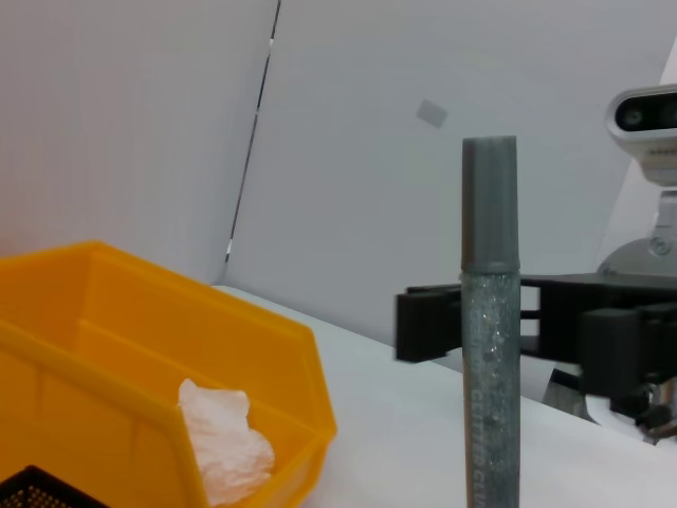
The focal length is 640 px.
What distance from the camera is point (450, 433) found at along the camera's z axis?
58.2cm

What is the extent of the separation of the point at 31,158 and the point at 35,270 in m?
0.089

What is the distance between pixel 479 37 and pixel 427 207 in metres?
0.183

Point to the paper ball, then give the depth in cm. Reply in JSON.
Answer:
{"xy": [222, 442], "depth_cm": 39.1}

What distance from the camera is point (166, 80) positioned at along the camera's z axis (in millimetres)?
578

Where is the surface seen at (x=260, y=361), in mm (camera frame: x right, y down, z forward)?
(-46, 70, 426)

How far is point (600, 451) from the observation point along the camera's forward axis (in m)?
0.618

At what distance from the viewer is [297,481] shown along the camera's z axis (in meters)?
0.387

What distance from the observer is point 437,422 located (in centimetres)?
59.4

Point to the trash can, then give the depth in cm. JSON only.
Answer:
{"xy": [126, 349], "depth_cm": 46.4}

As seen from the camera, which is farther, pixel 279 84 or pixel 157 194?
pixel 279 84

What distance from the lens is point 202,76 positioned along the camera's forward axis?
0.630 m

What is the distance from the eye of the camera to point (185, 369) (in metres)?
0.448

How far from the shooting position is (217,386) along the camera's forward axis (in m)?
0.440

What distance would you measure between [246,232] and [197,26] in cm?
26.4

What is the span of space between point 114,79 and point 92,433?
0.993 feet

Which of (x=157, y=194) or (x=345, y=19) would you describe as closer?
(x=157, y=194)

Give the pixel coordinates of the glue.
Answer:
(490,316)

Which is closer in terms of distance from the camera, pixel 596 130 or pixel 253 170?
pixel 596 130

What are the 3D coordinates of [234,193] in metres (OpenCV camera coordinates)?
(-0.115, -0.075, 0.768)
